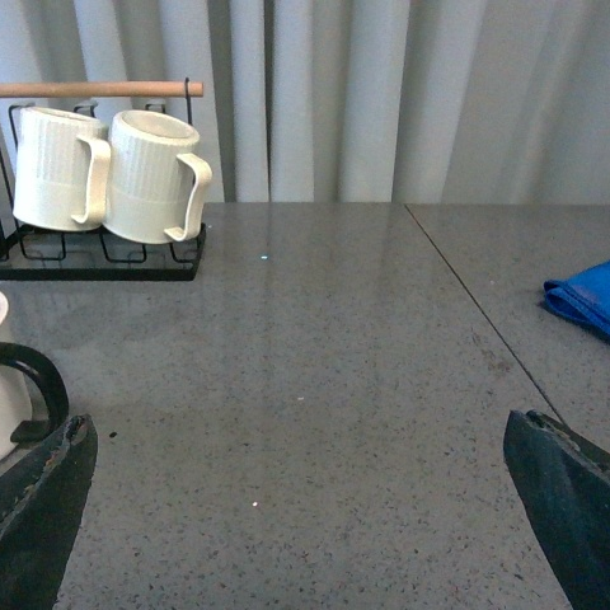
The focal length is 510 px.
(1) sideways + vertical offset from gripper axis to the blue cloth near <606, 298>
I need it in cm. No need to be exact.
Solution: right by 28, then down by 12
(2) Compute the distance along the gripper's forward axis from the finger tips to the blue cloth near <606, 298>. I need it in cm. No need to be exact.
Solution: 28
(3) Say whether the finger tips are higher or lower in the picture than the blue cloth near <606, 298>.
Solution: lower
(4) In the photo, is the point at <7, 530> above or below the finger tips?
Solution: below
